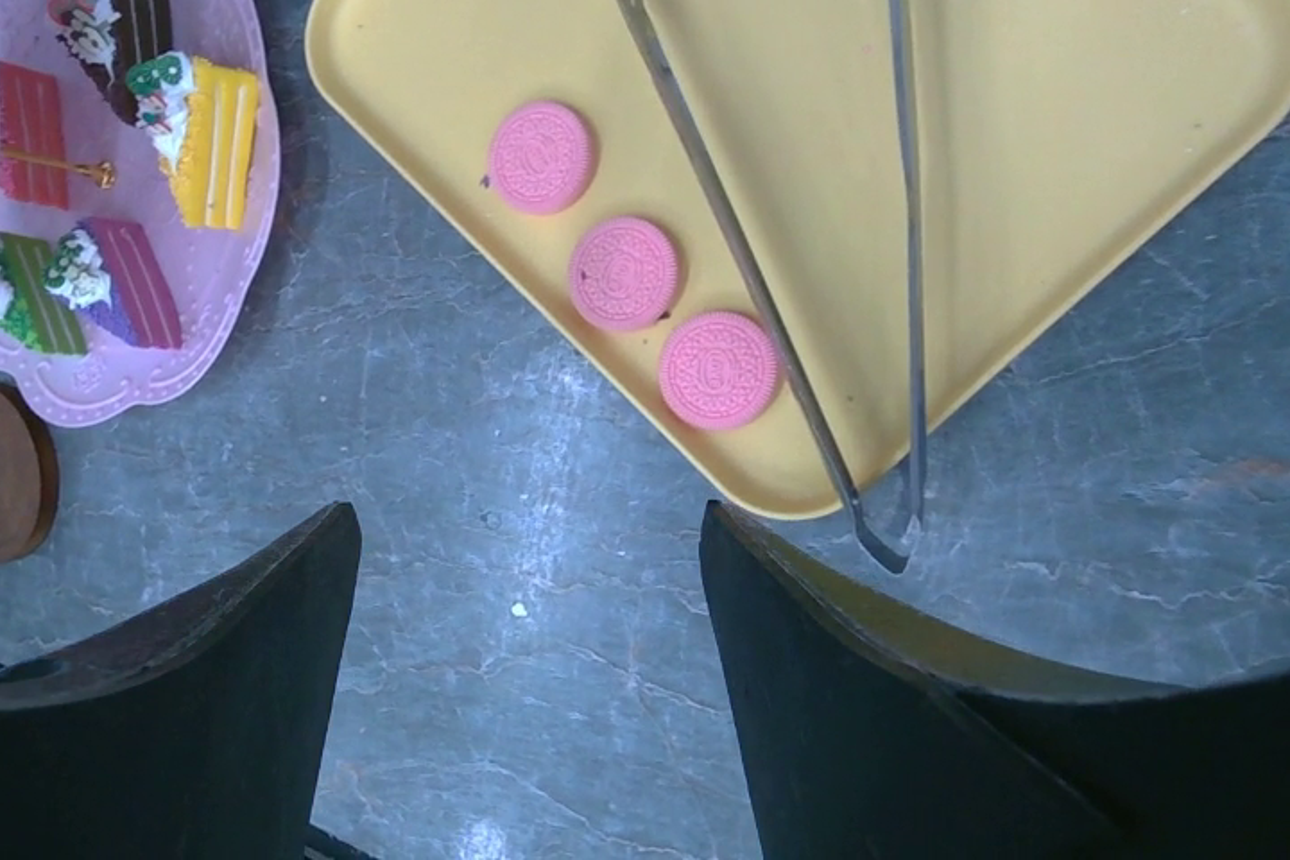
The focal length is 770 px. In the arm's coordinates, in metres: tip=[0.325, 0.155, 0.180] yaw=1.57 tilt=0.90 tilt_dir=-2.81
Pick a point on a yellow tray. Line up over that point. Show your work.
Yellow tray: pixel (1097, 99)
Spot straight below the gripper: (687, 459)
Error right in the picture ≈ 0.130 m
Error up in the picture ≈ 0.116 m
Picture right, in the arm's axes = (cos(yaw), sin(yaw)) = (cos(1.57), sin(1.57)) = (0.001, 1.000)
Picture up, in the arm's axes = (-sin(yaw), cos(yaw)) = (-1.000, 0.001)
Move = error right × picture right + error up × picture up = 0.130 × (0.001, 1.000) + 0.116 × (-1.000, 0.001) = (-0.116, 0.130) m
Target = tip + move = (0.325, 0.155) + (-0.116, 0.130) = (0.209, 0.285) m
Length of the move = √((-0.116)² + 0.130²) = 0.174 m
Already lined up (within 0.02 m)? 0.174 ≥ 0.02, so no
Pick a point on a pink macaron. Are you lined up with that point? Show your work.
Pink macaron: pixel (717, 368)
Spot straight below the gripper: (687, 459)
Error right in the picture ≈ 0.011 m
Error up in the picture ≈ 0.034 m
Picture right, in the arm's axes = (cos(yaw), sin(yaw)) = (cos(1.57), sin(1.57)) = (0.001, 1.000)
Picture up, in the arm's axes = (-sin(yaw), cos(yaw)) = (-1.000, 0.001)
Move = error right × picture right + error up × picture up = 0.011 × (0.001, 1.000) + 0.034 × (-1.000, 0.001) = (-0.034, 0.011) m
Target = tip + move = (0.325, 0.155) + (-0.034, 0.011) = (0.291, 0.166) m
Length of the move = √((-0.034)² + 0.011²) = 0.036 m
Lined up (within 0.02 m)? 0.036 ≥ 0.02, so no
